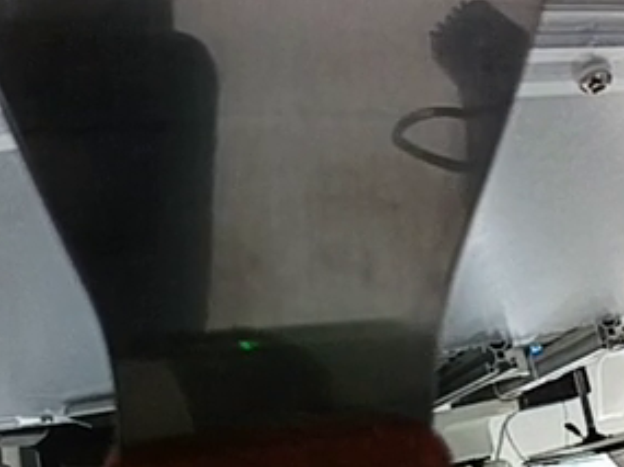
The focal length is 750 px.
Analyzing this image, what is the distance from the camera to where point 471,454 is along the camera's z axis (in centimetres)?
87.4

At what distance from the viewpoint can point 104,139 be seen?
0.052 m

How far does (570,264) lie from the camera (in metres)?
0.427

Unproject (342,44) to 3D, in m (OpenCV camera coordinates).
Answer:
(0.002, -0.014, 0.056)

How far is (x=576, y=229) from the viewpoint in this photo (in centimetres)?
36.6

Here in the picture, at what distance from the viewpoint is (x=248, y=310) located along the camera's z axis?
58mm

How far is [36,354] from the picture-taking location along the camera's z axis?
0.387 metres

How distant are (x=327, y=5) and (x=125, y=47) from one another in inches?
0.60

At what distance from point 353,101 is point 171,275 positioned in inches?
0.76

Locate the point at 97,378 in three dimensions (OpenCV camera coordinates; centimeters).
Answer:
(-13.9, 9.3, 46.3)

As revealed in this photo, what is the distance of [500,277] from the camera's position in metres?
0.420

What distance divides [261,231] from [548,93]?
0.576ft

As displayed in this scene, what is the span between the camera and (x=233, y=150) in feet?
0.182

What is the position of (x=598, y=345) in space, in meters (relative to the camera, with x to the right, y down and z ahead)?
(0.265, 0.102, 0.649)

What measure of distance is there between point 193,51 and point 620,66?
0.608ft

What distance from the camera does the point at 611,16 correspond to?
0.604 feet

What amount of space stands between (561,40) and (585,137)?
77mm

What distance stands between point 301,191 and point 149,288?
0.045 feet
